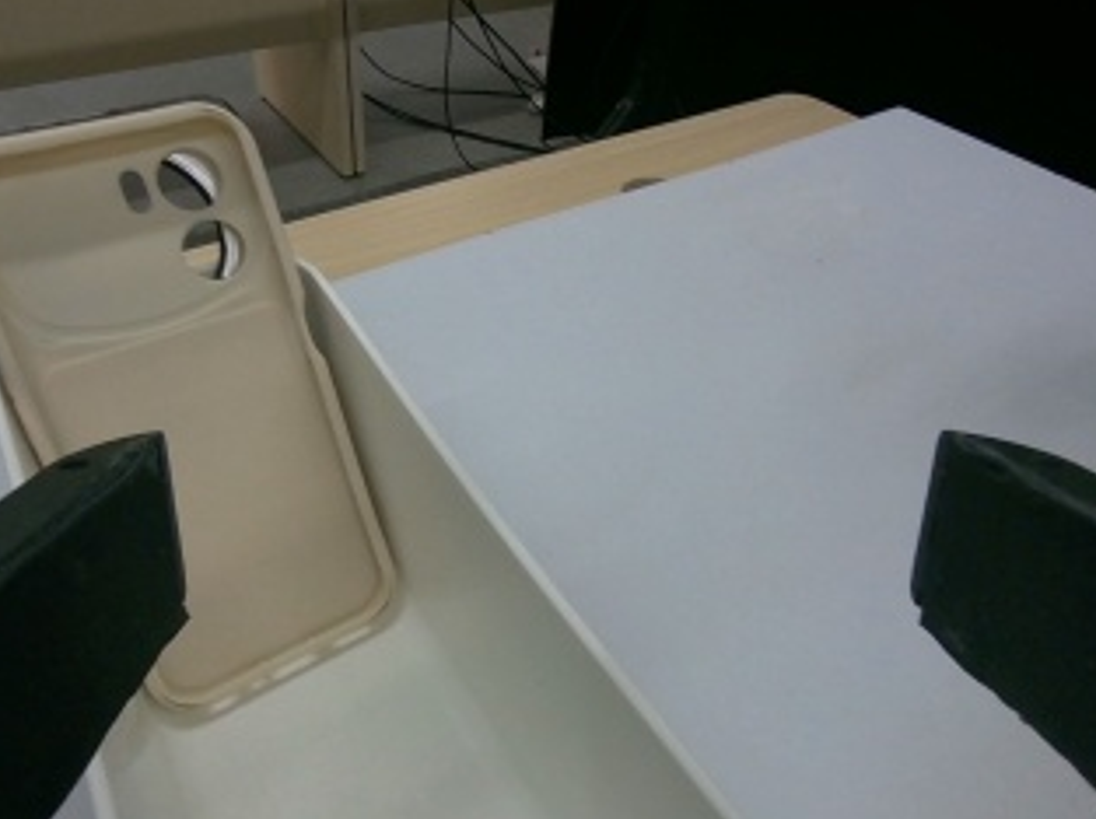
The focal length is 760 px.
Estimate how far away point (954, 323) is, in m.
0.406
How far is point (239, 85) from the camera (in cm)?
217.7
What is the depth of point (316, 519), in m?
0.246
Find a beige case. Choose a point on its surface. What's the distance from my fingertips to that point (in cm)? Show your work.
Where the fingertips would meet: at (550, 453), depth ≈ 11.4 cm
Beige case: at (106, 215), depth ≈ 21.3 cm
Forward = object depth - fingertip depth = 21.3 - 11.4 = 9.9 cm
Right of the fingertips ≈ -11.6 cm
Down from the fingertips ≈ -6.1 cm
Straight-line distance = √(forward² + right² + down²) = √(9.9² + (-11.6)² + (-6.1)²) = 16.4 cm
